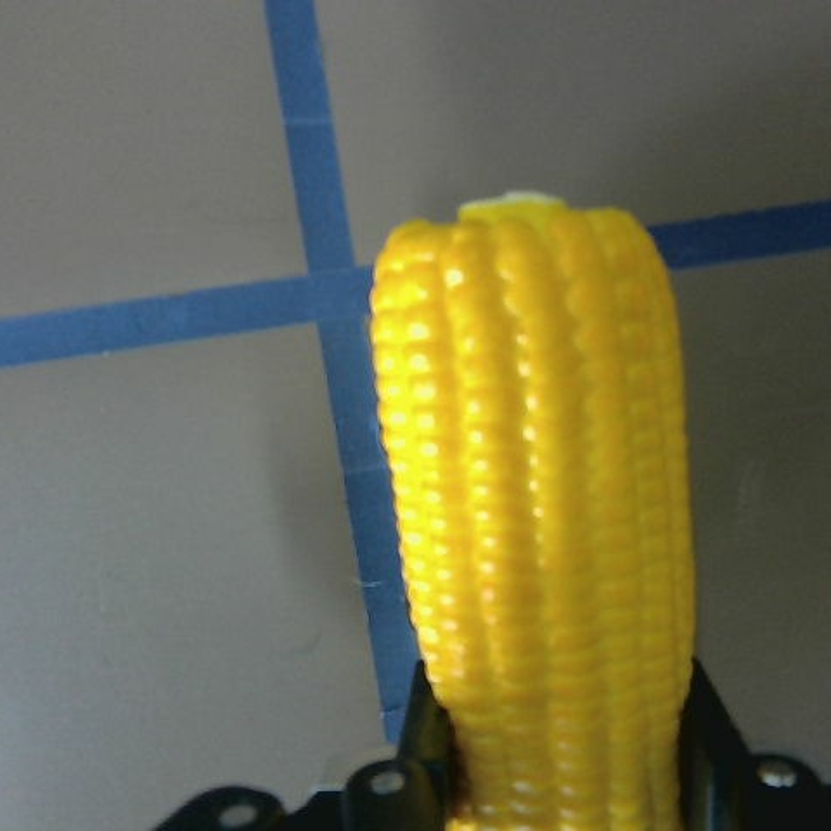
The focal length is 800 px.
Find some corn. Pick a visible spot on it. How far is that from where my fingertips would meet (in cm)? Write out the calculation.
Where the fingertips would meet: pixel (554, 705), depth ≈ 16.0 cm
Corn: pixel (528, 338), depth ≈ 11.2 cm
Forward = object depth − fingertip depth = 11.2 − 16.0 = -4.8 cm
Right of the fingertips ≈ -0.7 cm
Down from the fingertips ≈ -6.9 cm
Total distance = √(forward² + right² + down²) = √((-4.8)² + (-0.7)² + (-6.9)²) = 8.4 cm
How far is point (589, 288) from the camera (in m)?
0.11
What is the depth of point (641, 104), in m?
0.16
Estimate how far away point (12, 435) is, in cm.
16.7
